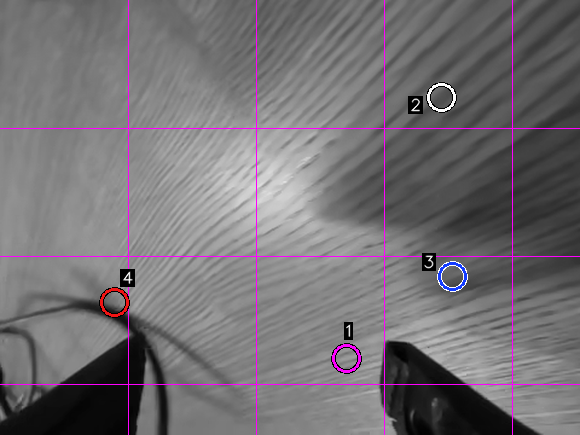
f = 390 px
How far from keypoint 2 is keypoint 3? 4.3 cm
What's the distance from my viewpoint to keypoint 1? 13.1 cm
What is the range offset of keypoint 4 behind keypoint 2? 12.7 cm
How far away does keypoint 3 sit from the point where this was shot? 9.7 cm
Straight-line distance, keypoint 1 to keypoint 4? 13.8 cm
